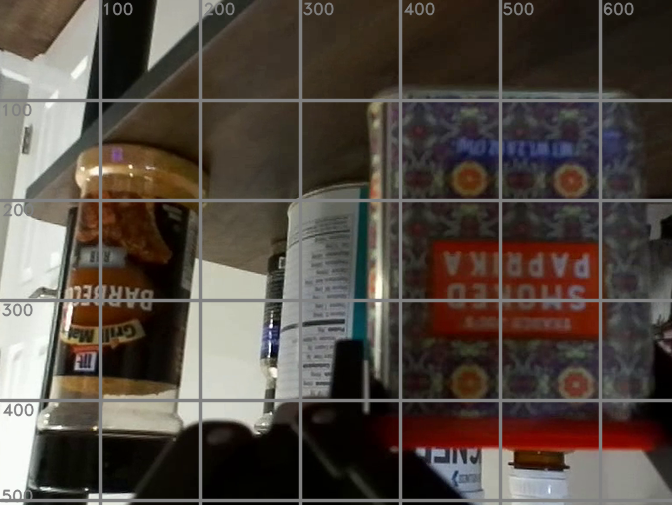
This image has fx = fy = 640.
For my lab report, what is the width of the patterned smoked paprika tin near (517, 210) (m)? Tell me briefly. Probably around 0.060m.
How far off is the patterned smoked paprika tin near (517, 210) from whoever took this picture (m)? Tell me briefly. Looks like 0.138m.
